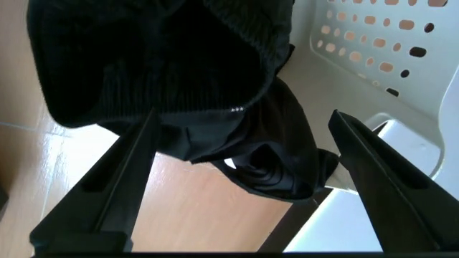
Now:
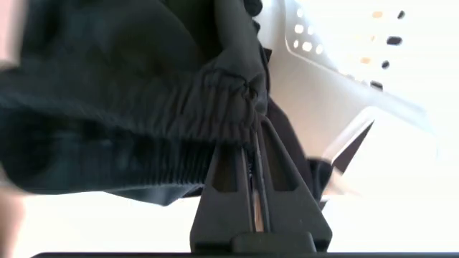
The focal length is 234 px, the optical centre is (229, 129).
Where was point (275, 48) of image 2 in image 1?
[298, 45]
